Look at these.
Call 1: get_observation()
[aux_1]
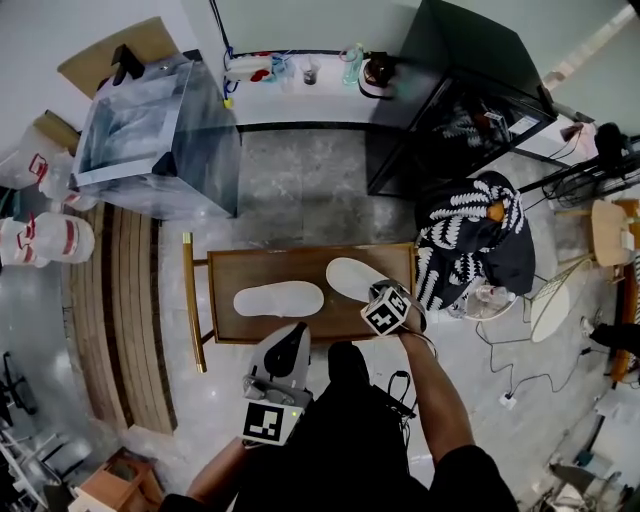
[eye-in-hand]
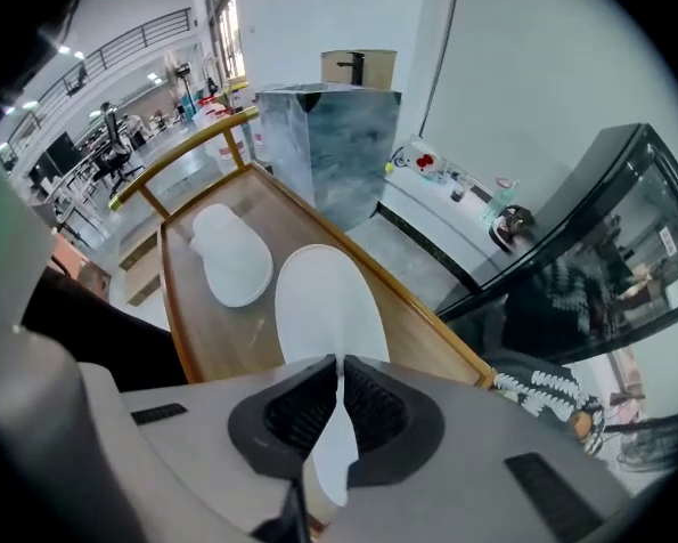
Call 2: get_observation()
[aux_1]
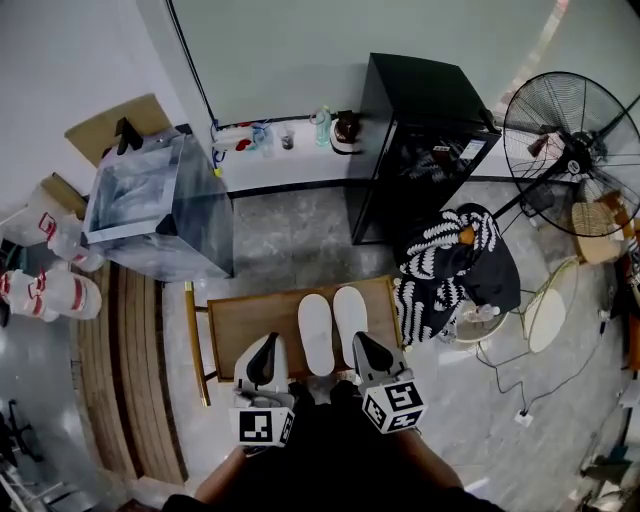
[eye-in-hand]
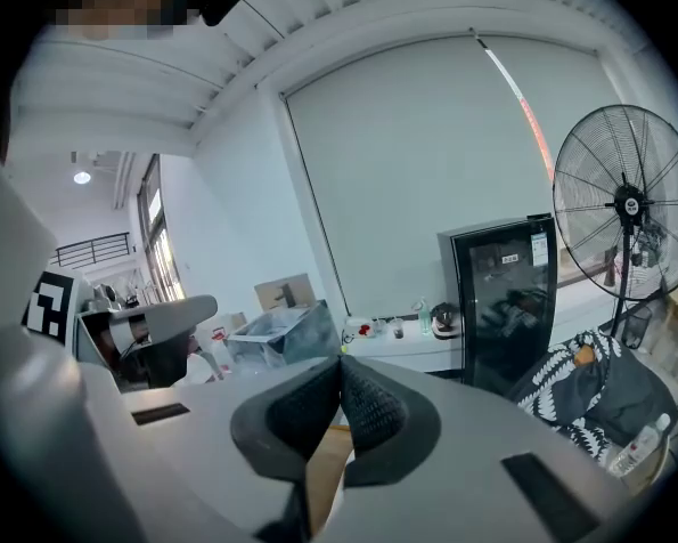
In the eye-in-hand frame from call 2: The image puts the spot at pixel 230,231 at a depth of 1.420 m.
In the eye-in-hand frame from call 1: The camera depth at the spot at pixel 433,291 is 0.962 m.
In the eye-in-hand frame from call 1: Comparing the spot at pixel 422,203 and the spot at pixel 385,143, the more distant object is the spot at pixel 422,203.
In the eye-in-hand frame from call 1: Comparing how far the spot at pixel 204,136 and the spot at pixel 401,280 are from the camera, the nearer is the spot at pixel 204,136.
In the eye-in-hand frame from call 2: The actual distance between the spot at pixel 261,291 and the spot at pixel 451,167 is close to 1.723 m.
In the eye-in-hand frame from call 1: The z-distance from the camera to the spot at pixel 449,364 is 0.178 m.
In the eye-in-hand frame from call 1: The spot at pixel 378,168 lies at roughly 0.884 m from the camera.
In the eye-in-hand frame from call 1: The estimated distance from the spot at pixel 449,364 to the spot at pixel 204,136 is 0.612 m.
